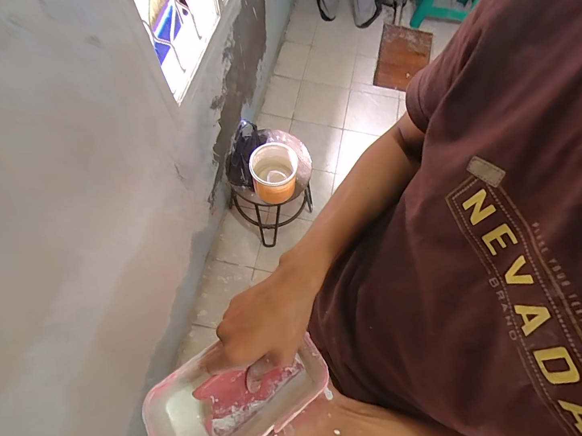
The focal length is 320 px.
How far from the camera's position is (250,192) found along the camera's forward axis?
116.8 centimetres

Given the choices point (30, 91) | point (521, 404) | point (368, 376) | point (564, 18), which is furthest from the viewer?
point (30, 91)

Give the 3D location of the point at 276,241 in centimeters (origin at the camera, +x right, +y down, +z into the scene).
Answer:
(-6.9, 11.6, 153.8)

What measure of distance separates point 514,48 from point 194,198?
110.1 centimetres

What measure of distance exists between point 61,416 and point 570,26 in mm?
1000

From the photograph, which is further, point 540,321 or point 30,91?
point 30,91

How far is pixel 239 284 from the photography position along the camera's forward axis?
1.430 m

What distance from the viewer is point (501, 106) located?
0.670 feet

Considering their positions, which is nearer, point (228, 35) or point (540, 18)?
point (540, 18)

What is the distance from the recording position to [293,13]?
81.06 inches

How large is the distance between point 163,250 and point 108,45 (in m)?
0.614

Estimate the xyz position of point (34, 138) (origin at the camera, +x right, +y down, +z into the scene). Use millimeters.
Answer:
(-454, -142, 557)

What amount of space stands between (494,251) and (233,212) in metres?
1.489

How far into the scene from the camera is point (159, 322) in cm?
113.2

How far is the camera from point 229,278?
143.7 centimetres

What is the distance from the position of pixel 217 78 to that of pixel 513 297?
3.936 ft

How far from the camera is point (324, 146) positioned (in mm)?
1750

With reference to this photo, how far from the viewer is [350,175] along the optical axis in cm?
40.4

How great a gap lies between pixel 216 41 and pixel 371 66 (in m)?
1.284

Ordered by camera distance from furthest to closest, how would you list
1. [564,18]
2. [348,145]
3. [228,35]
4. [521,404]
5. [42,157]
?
[348,145] > [228,35] > [42,157] > [521,404] > [564,18]

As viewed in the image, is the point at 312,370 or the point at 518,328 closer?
the point at 518,328

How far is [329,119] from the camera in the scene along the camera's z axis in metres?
1.889

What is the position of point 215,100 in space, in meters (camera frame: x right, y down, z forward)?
(-0.282, -0.440, 1.181)
